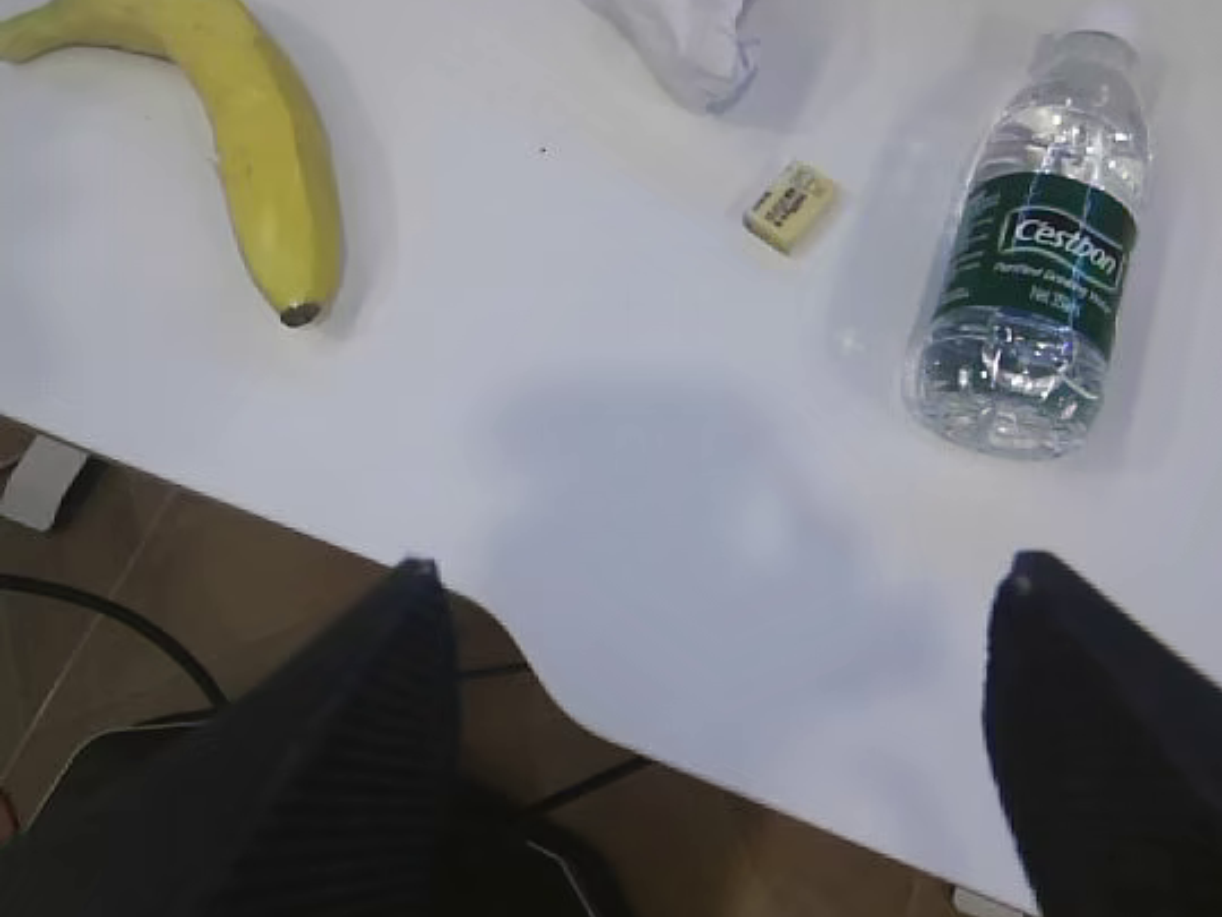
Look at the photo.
How far is the eraser from me, looking through this camera? Measure in meters. Number only. Answer: 0.418
The eraser less wide than 0.047 m? Return a boolean. Answer: true
